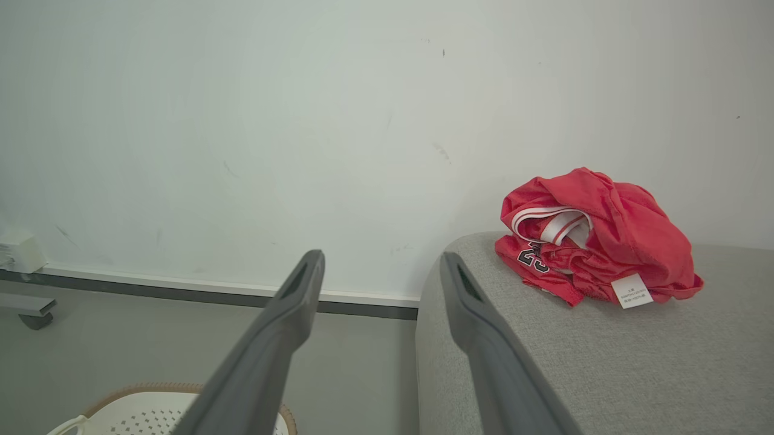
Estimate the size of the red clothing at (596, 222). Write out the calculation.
Physical span ≈ 13.4 cm
Endpoints: (595, 172), (600, 300)
Span in pixels = √((600 − 595)² + (300 − 172)²) = 128 px
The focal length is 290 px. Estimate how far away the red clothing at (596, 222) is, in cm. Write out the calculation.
Depth = focal length × physical span ÷ span in pixels = 290 × 13.4 ÷ 128 = 30.4 cm
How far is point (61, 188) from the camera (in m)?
0.639
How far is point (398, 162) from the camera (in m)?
0.572
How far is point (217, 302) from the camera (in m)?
0.775
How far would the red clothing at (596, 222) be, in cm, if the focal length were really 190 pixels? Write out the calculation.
Depth = focal length × physical span ÷ span in pixels = 190 × 13.4 ÷ 128 = 19.9 cm
